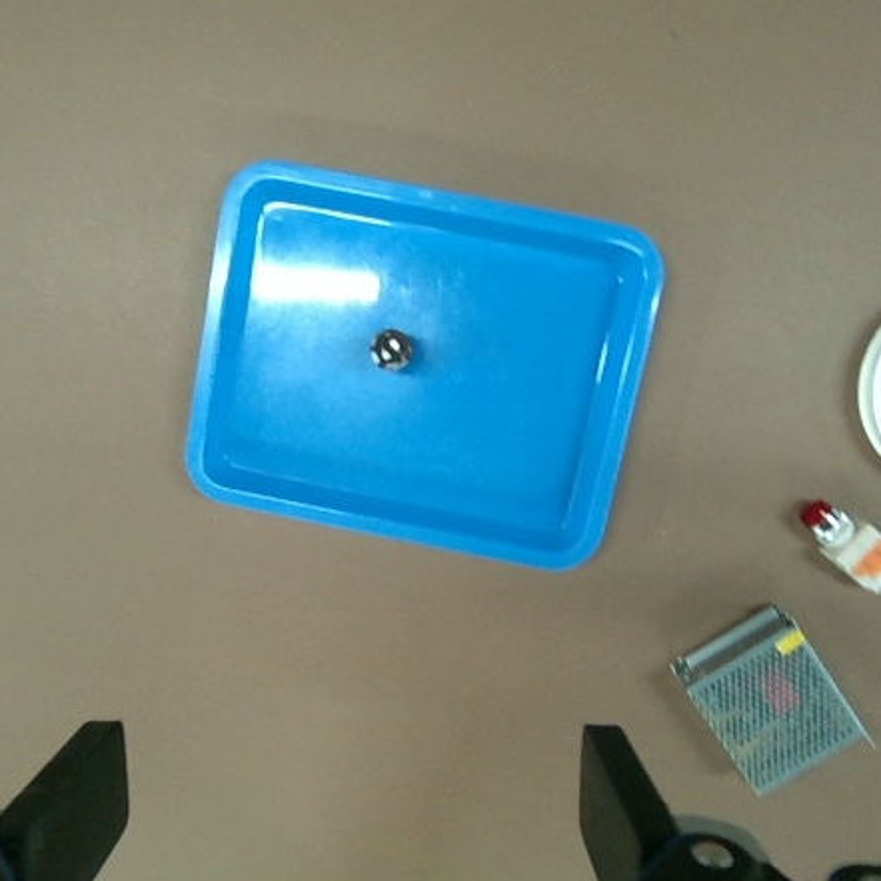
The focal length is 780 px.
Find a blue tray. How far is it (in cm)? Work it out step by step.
Position in the image: (554, 526)
Endpoints: (205, 323), (632, 406)
Apparent size = √((632 - 205)² + (406 - 323)²) = 435 px
Actual size ≈ 33.3 cm
Distance = focal length × actual size / apparent size = 780 × 33.3 / 435 = 59.7 cm
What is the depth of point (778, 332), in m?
0.598
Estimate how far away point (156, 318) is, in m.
0.623
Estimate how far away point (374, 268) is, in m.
0.606
